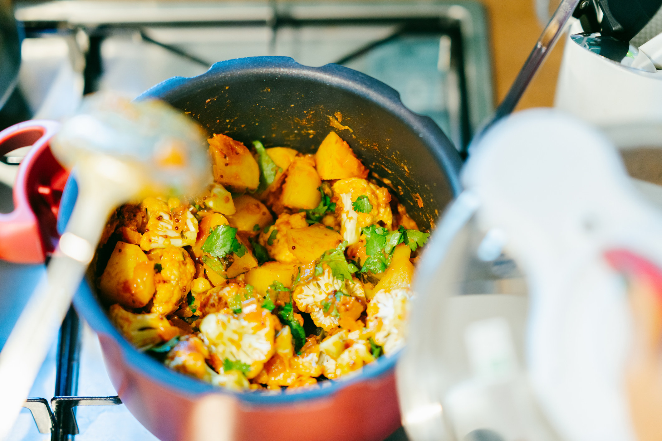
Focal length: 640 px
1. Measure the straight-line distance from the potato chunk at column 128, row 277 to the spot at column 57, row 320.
0.094m
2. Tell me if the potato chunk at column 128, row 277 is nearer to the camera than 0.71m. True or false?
True
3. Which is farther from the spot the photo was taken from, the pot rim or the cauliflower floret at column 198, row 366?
The pot rim
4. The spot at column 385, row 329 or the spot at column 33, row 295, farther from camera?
The spot at column 33, row 295
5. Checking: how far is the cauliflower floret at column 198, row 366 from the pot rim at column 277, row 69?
0.172m
